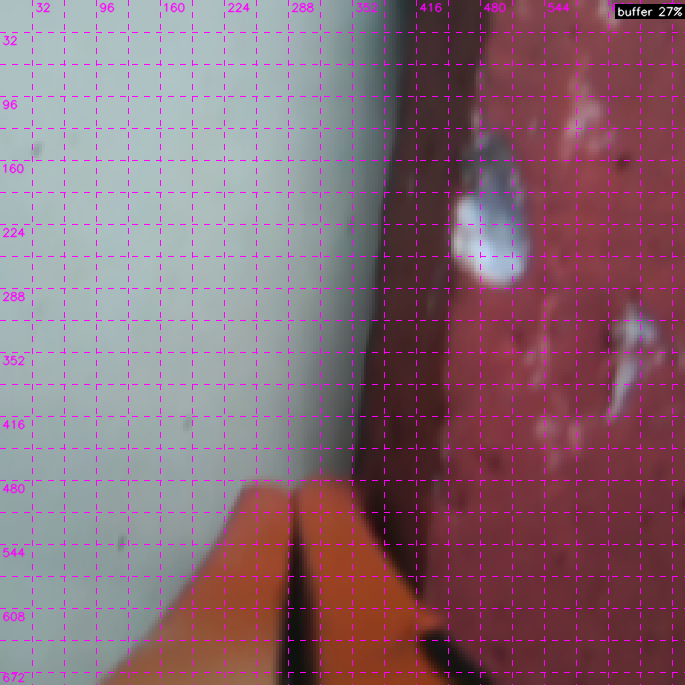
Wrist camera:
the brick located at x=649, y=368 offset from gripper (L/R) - Right: 0.04 m.
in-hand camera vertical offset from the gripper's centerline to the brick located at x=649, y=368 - Up: 0.03 m.
